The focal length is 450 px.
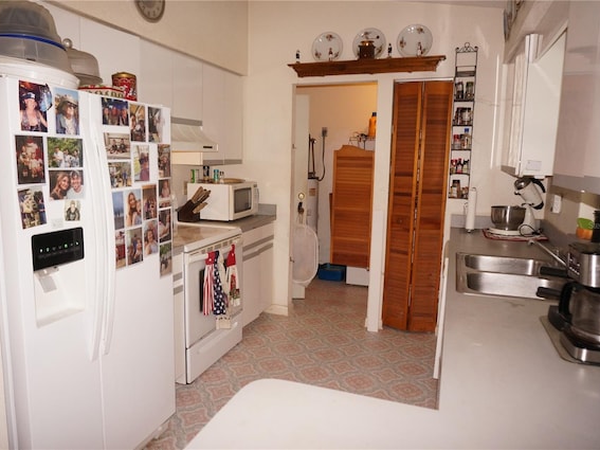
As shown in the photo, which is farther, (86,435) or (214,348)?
(214,348)

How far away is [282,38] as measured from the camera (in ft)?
13.5

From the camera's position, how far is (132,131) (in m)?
2.09

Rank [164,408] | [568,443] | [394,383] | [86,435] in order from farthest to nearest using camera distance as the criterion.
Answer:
[394,383]
[164,408]
[86,435]
[568,443]

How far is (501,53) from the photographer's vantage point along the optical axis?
3550 mm

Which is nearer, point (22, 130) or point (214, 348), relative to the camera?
point (22, 130)

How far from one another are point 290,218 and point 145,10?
217 cm

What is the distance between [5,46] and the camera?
1.82 meters

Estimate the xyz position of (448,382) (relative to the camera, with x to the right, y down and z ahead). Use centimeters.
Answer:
(37, 39, 113)

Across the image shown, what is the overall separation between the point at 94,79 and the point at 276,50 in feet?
7.12

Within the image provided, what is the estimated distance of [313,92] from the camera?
584 cm

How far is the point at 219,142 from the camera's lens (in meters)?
3.88

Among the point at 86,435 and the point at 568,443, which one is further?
the point at 86,435

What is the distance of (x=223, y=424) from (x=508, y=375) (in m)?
0.74

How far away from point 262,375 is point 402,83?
256 cm

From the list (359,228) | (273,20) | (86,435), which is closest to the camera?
(86,435)

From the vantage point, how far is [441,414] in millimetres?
1011

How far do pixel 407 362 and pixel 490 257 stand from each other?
118 cm

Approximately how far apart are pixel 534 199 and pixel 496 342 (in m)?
2.11

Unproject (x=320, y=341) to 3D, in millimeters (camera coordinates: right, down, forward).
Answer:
(168, 979, 3807)

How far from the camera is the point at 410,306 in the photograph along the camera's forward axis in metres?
3.98

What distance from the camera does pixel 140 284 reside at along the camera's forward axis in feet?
7.23

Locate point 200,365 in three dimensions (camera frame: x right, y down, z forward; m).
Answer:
(-0.68, 0.97, 3.08)
